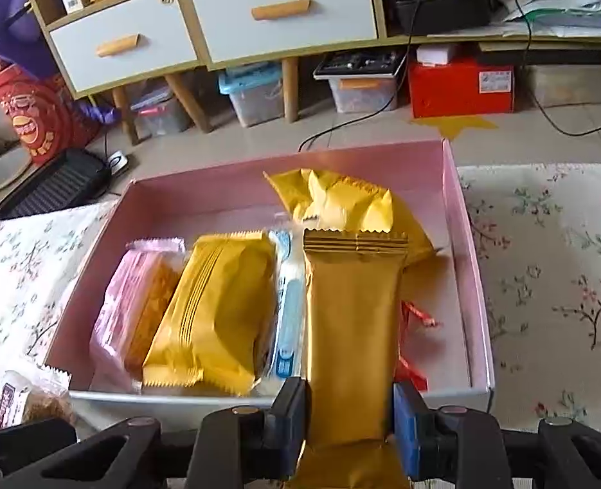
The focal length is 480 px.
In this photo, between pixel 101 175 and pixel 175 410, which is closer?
pixel 175 410

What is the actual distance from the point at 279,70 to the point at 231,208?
77.6cm

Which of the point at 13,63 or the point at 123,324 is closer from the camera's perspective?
the point at 123,324

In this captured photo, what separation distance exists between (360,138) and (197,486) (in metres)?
1.008

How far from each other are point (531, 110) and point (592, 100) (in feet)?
0.548

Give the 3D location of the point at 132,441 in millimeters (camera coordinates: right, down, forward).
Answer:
(-32, 36, 81)

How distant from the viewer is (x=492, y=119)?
0.961 meters

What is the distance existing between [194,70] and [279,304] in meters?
0.988

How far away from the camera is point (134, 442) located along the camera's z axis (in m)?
0.080

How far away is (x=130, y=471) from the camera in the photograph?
68 millimetres

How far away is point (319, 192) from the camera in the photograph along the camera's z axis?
11.67 inches

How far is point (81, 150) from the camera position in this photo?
4.135 ft

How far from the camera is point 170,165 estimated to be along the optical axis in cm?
113.1

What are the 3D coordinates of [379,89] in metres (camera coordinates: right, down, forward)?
(0.172, -0.352, 1.031)

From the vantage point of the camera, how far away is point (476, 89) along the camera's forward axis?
3.108ft

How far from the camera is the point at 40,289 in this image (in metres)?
0.392

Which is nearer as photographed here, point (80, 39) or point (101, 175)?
point (80, 39)

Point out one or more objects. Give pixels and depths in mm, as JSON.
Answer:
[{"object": "long gold packet", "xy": [353, 331], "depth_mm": 146}]
